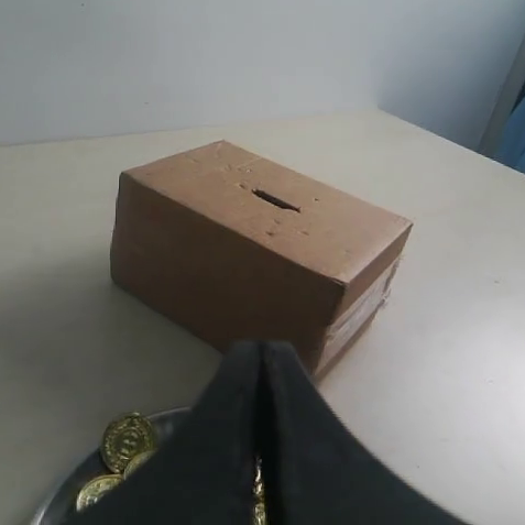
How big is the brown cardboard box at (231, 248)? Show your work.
Physical size ≈ 22.4 cm
Edges: (118, 200), (375, 311)
Size in pixels = √((375 - 118)² + (311 - 200)²) = 280 px
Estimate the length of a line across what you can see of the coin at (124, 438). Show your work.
Physical size ≈ 2.3 cm
Edges: (112, 422), (136, 454)
Size in pixels = √((136 - 112)² + (454 - 422)²) = 40 px
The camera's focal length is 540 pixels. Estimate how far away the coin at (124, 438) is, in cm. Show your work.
Distance from the camera = focal length · physical size / size in pixels = 540 · 2.3 / 40 = 31.1 cm
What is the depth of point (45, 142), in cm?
67.9
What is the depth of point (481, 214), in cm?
73.5
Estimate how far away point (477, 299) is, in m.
0.548
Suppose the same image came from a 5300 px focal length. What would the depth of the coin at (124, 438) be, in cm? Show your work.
Distance from the camera = focal length · physical size / size in pixels = 5300 · 2.3 / 40 = 304.7 cm
